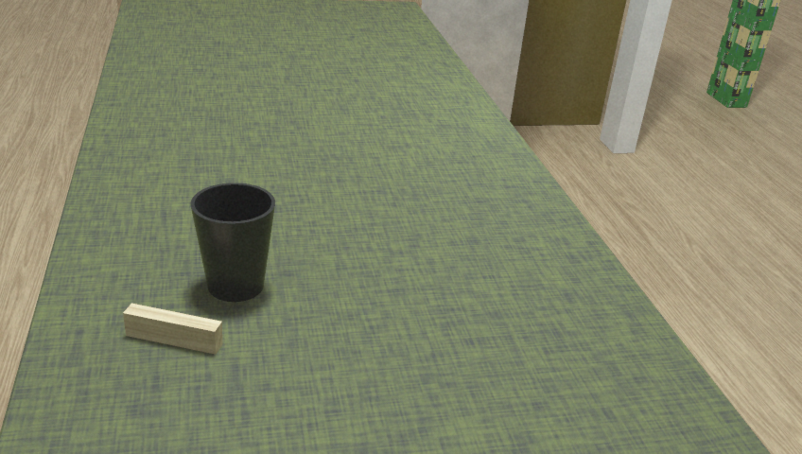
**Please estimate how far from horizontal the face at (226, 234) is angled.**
around 83 degrees

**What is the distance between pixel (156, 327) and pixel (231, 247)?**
around 0.08 m

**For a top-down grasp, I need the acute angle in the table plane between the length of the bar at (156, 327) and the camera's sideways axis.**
around 12 degrees

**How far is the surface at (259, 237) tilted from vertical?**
around 7 degrees

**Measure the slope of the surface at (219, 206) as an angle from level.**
around 83 degrees

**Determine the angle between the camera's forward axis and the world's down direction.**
around 59 degrees

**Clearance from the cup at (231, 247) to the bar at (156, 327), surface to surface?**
around 0.05 m

